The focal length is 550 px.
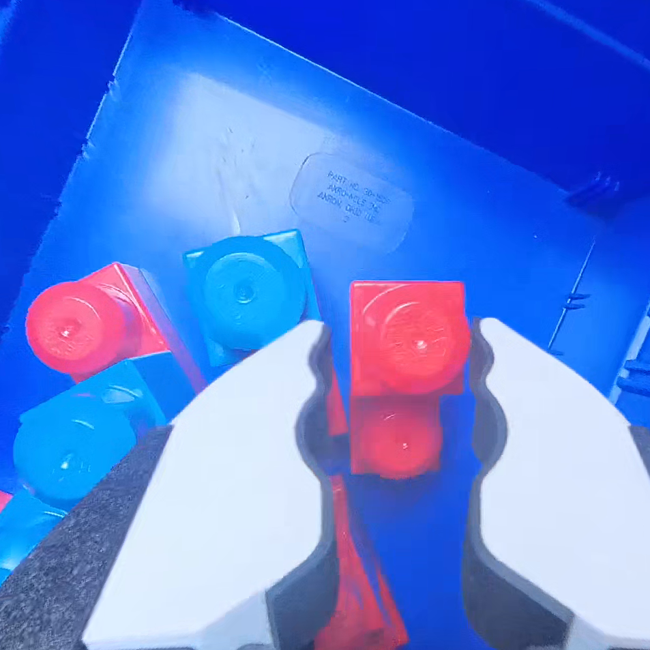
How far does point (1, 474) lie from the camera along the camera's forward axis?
207 mm

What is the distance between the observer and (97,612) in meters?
0.067

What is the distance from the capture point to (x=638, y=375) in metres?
0.150

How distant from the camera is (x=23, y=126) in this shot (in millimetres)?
178

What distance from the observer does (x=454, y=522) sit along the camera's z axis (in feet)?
0.679

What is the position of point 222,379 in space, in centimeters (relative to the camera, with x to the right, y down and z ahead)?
(-1.9, 1.1, 10.8)

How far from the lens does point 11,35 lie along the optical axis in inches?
6.35

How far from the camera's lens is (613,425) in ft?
0.284

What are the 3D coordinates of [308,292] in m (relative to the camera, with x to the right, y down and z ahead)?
(-0.003, -0.007, 0.137)

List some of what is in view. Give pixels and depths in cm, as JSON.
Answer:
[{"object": "red block", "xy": [407, 339], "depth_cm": 13.0}]

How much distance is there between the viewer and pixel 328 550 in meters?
0.071
